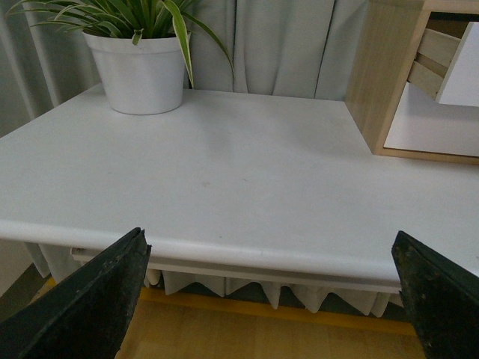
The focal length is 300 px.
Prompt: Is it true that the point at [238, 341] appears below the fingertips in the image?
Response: Yes.

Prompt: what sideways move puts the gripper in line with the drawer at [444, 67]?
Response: 0.216 m right.

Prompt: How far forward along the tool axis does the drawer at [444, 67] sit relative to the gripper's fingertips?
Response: 0.265 m.

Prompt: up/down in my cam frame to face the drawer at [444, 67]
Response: Up.

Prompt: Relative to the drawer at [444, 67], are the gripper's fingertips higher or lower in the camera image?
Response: Lower.

